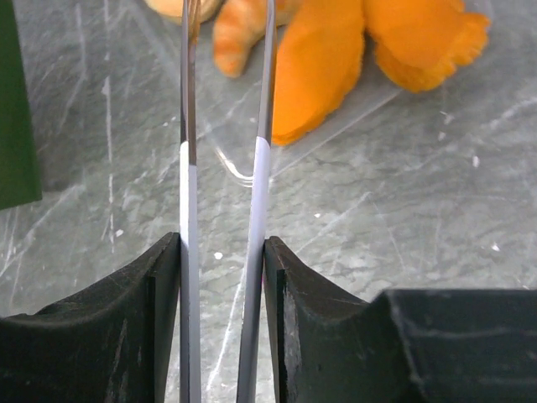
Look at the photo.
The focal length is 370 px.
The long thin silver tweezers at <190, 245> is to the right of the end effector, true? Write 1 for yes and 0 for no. 0
